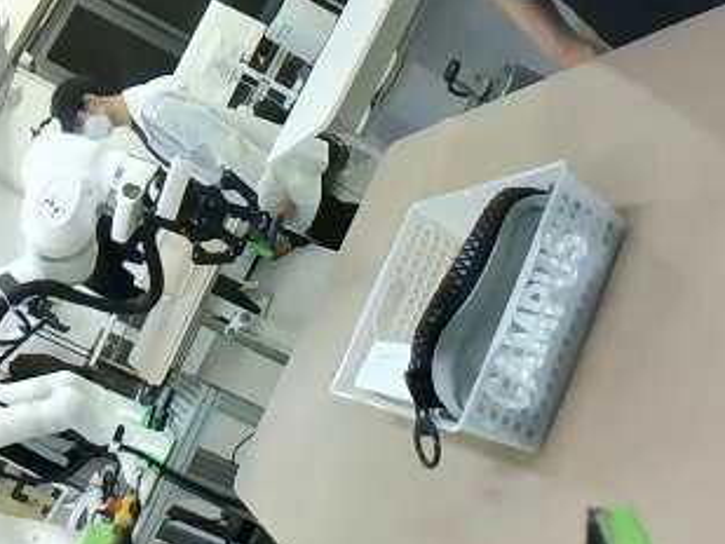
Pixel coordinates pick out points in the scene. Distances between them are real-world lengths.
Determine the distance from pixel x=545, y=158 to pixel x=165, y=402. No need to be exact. Close to 2.13m.
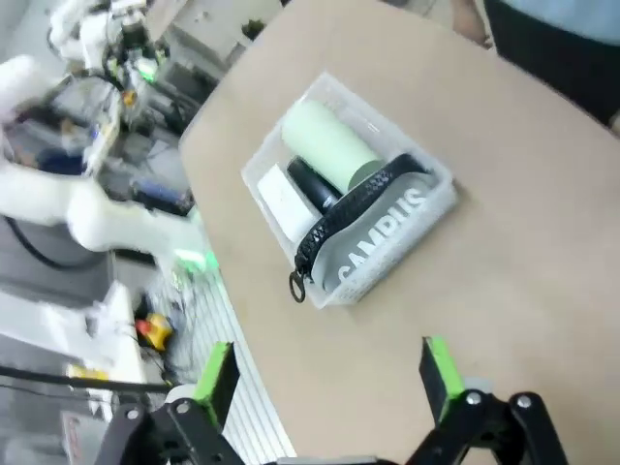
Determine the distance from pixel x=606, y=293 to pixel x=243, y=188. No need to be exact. Close to 0.62m.
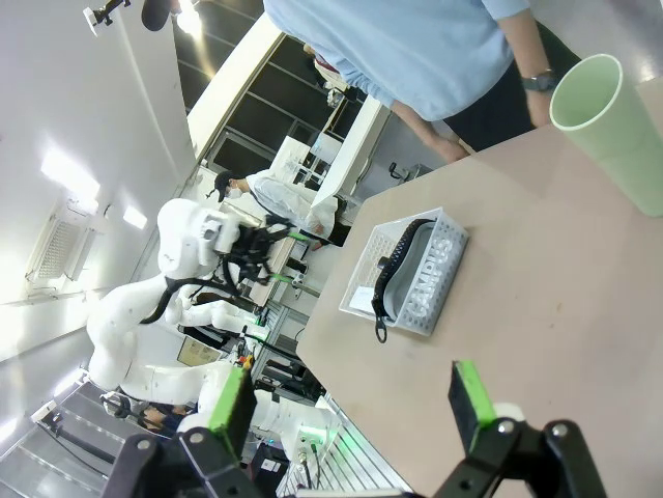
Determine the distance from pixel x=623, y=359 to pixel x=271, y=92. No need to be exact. Close to 5.94m.
